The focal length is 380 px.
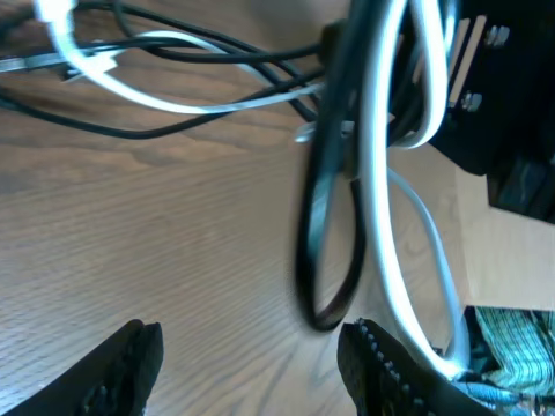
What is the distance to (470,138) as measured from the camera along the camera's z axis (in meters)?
0.132

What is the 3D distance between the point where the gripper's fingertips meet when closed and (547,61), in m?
0.114

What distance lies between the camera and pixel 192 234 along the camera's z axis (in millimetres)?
255

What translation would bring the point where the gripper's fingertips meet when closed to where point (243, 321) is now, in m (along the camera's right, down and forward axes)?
(-0.020, 0.055, 0.196)

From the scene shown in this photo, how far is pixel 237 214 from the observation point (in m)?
0.294

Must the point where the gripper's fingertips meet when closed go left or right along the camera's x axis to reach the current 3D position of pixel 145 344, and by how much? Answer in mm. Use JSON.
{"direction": "left", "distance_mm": 25}

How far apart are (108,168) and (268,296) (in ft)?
0.567

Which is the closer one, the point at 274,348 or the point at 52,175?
the point at 52,175

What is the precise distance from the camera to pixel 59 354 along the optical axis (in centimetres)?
17.9

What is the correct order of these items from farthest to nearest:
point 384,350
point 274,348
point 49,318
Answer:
point 274,348 → point 49,318 → point 384,350

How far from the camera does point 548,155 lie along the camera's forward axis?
103mm

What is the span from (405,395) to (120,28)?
0.238m

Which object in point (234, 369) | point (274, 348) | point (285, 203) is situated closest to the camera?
point (234, 369)

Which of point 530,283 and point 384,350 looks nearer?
point 384,350

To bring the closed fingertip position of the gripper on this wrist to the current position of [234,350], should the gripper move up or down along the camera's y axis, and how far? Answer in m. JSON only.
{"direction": "down", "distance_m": 0.073}

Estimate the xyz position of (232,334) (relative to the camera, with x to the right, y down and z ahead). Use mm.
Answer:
(-34, 95, 280)

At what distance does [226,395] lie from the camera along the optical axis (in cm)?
27.0

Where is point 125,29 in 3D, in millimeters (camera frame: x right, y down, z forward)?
(-92, -108, 220)

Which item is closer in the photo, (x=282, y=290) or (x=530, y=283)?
(x=282, y=290)

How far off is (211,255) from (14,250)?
127 mm

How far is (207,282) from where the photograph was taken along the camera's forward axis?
10.35 inches

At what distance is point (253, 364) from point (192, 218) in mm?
130

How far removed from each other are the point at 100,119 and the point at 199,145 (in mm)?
75

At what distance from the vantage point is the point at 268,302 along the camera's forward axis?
31.9cm

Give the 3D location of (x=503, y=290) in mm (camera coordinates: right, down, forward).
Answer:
(545, 200, 938)

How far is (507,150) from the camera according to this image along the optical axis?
0.120 metres

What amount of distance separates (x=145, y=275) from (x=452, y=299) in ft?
2.578
